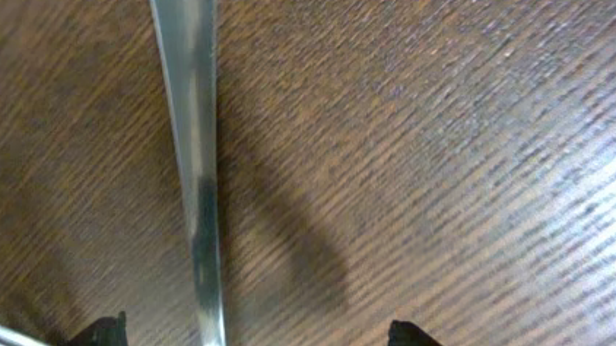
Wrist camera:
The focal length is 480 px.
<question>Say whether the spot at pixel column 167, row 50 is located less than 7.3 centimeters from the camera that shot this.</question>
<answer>No.</answer>
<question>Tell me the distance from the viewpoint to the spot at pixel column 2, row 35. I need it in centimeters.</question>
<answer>Around 9.5 centimeters.</answer>
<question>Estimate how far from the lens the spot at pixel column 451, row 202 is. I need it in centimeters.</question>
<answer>The camera is 10.5 centimeters from the spot at pixel column 451, row 202.</answer>
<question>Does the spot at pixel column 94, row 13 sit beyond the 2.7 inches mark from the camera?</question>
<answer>Yes.</answer>
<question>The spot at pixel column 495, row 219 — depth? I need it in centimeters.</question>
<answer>Maybe 10.6 centimeters.</answer>
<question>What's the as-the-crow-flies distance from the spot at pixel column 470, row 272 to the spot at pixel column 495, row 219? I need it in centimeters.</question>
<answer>About 1.3 centimeters.</answer>
